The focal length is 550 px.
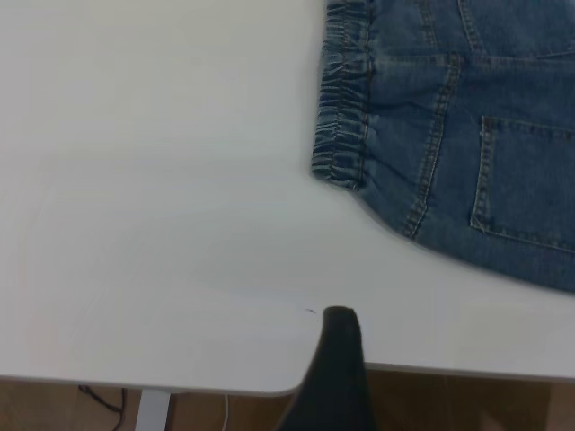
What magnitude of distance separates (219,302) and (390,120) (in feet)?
0.686

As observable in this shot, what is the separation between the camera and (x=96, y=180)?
1.521 ft

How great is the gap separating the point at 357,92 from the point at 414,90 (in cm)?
5.0

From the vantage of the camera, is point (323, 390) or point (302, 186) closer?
point (323, 390)

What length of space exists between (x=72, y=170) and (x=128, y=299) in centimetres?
13.5

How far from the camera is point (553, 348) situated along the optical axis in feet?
1.284

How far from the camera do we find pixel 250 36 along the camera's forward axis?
55.0cm

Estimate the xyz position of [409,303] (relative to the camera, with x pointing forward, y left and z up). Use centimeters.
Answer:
(40.8, -8.5, -6.1)

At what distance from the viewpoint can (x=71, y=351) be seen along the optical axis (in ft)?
1.270

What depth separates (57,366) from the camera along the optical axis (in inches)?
15.00

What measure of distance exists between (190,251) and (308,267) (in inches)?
3.68

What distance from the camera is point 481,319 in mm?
402

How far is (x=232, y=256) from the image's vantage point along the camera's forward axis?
42.8 cm

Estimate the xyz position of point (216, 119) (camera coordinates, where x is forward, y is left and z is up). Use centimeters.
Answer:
(49.6, 7.0, 9.2)

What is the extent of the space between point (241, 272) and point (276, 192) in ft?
0.258

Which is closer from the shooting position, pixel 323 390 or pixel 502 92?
pixel 323 390

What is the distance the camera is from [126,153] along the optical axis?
1.568 ft

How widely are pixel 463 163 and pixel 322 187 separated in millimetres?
117

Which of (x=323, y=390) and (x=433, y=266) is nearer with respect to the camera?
(x=323, y=390)

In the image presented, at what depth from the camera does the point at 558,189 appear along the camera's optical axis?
17.59 inches

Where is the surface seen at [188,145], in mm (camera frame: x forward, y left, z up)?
(482, 92, 68)
